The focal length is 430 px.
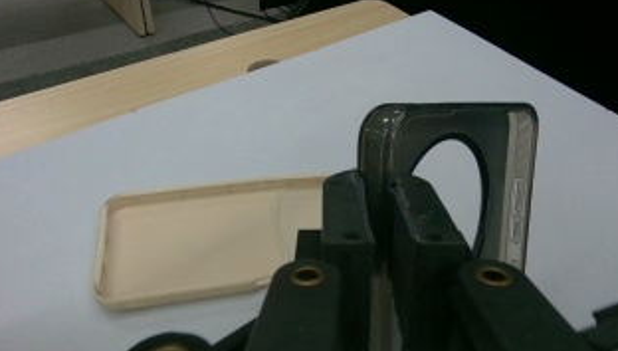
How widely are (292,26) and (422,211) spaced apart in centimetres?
49.3

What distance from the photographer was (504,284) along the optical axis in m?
0.066

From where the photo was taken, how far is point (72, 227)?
28.4cm

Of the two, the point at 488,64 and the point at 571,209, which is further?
the point at 488,64

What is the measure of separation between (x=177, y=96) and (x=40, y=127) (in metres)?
0.116

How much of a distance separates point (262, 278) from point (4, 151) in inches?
9.65

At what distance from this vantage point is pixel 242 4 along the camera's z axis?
1.912 meters

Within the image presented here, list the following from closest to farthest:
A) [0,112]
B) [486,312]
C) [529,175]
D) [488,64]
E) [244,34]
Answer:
[486,312] < [529,175] < [0,112] < [488,64] < [244,34]

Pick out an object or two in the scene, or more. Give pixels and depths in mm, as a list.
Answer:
- grey phone case (502,177): 128 mm

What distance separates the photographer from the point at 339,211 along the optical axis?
9.0 cm

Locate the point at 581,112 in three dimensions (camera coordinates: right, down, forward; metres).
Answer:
(0.283, -0.066, 0.427)

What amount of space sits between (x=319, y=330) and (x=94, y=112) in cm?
39.7

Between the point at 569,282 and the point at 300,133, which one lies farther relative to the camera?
the point at 300,133

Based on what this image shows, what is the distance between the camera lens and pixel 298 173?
13.22 inches

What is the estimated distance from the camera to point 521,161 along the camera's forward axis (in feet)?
0.417

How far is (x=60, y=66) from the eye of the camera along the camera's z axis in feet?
5.008

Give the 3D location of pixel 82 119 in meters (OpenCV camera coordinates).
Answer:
(-0.197, -0.049, 0.389)

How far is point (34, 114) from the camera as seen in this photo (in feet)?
1.277
